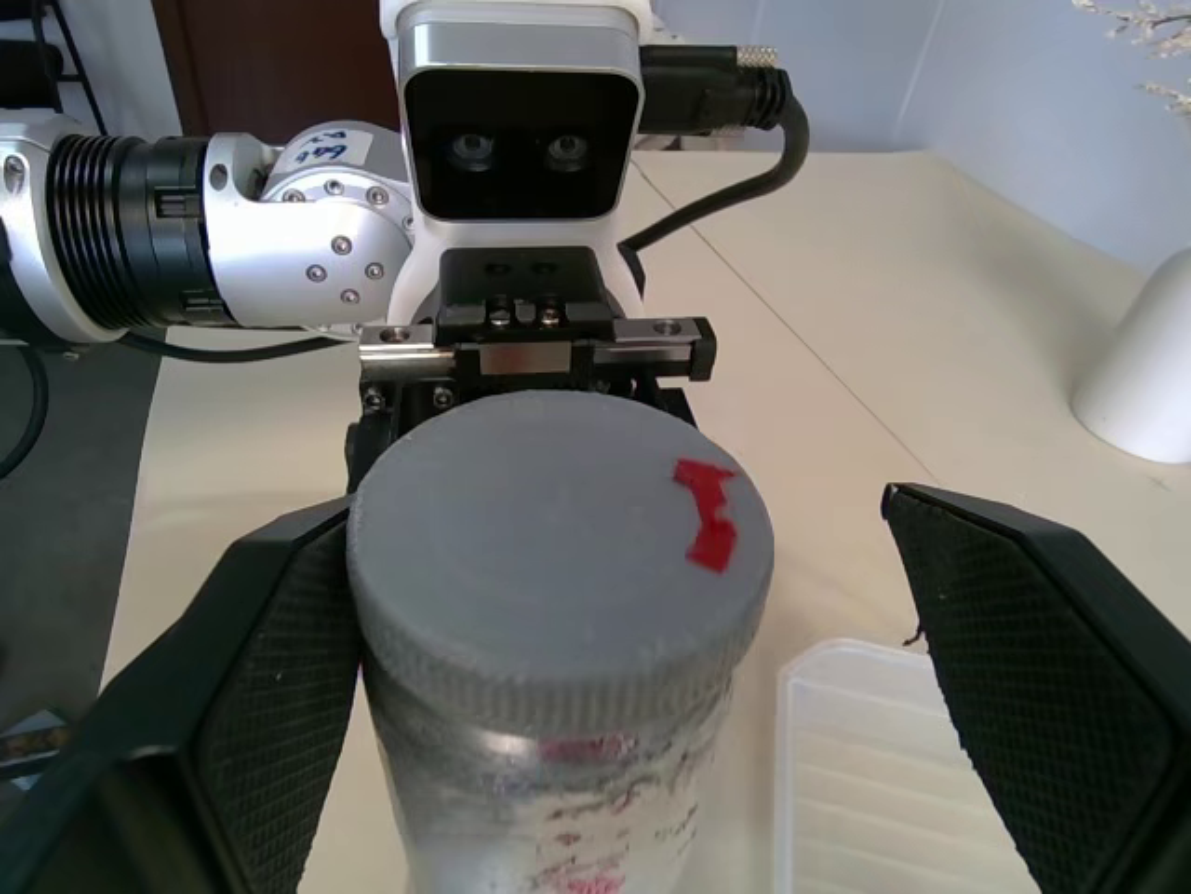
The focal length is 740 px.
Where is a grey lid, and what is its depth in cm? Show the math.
Pixel: (535, 600)
Endpoints: (348, 562), (771, 562)
Size in the image = 771 - 348 = 423 px
Real size ~ 4.6 cm
Distance from the camera = focal length * real size / size in the image = 740 * 4.6 / 423 = 8.0 cm
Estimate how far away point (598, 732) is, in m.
0.073
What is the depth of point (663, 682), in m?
0.072
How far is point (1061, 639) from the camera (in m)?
0.068
